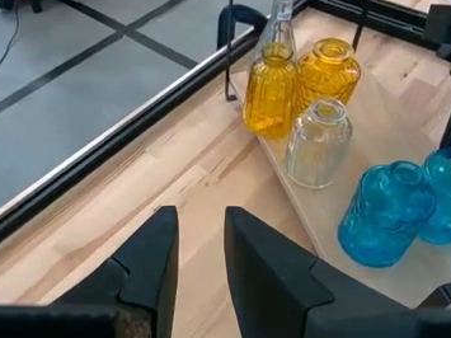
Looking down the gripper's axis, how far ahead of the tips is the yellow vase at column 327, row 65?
37.7 cm.
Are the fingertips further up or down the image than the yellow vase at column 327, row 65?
The fingertips are further down in the image.
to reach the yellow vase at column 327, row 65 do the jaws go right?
yes
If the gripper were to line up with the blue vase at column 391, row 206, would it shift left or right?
Hmm, right.
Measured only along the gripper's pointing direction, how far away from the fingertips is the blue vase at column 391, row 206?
Still 20.7 cm.
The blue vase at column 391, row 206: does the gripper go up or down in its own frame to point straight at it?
It's down.
